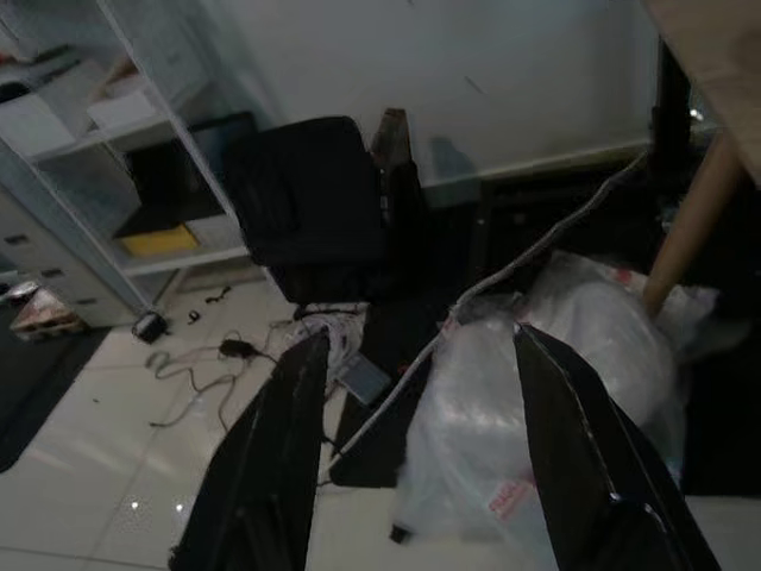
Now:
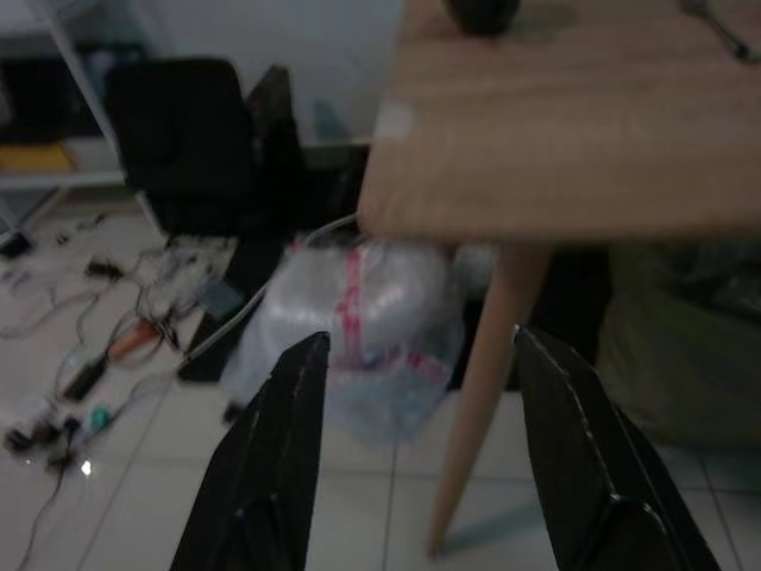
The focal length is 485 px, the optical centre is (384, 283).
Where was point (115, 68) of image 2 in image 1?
[229, 143]
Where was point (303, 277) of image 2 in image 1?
[471, 365]
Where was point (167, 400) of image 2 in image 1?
[324, 504]
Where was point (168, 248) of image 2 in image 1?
[298, 318]
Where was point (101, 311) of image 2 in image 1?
[241, 396]
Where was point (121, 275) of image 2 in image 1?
[256, 353]
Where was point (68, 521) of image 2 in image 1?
out of view
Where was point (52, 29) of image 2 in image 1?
[170, 115]
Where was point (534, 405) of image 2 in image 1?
on the gripper
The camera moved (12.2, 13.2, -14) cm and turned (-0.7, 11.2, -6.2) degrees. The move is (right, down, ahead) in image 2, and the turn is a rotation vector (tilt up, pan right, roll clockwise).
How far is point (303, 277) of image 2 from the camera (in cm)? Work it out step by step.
Same point in image 1: (471, 365)
Lens distortion: small
Corrected for the turn = (471, 365) rotated by (0.7, -11.2, 6.2) degrees = (367, 362)
Shift in y = 362 - 277 = 85 px
Pixels from centre = 362 - 283 = 79 px
Depth = (focal length · move down - pixels from centre · move ahead) / shift = (485 · 13.2 - 79 · (-14)) / 85 = (6402 - (-1106)) / 85 = 7508 / 85 = 88.3 cm
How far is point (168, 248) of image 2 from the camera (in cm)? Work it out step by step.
Same point in image 1: (298, 318)
Lens distortion: small
Corrected for the turn = (298, 318) rotated by (0.7, -11.2, 6.2) degrees = (192, 299)
Shift in y = 299 - 248 = 51 px
Pixels from centre = 299 - 283 = 16 px
Depth = (focal length · move down - pixels from centre · move ahead) / shift = (485 · 13.2 - 16 · (-14)) / 51 = (6402 - (-224)) / 51 = 6626 / 51 = 129.9 cm
